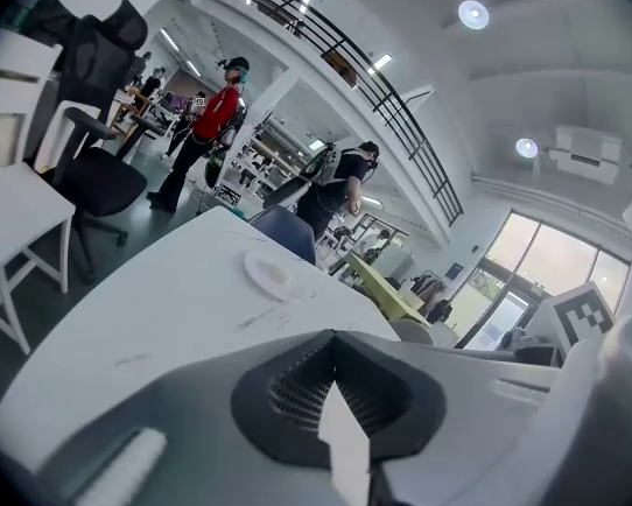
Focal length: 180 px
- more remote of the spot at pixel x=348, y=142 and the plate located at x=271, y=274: spot at pixel x=348, y=142
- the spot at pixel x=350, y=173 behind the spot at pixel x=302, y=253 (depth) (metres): 0.41
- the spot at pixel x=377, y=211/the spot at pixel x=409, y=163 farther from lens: spot at pixel x=377, y=211
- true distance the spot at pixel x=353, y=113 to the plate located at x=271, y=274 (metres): 3.08
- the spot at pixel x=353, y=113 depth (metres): 2.32
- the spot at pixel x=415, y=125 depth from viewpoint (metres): 2.72
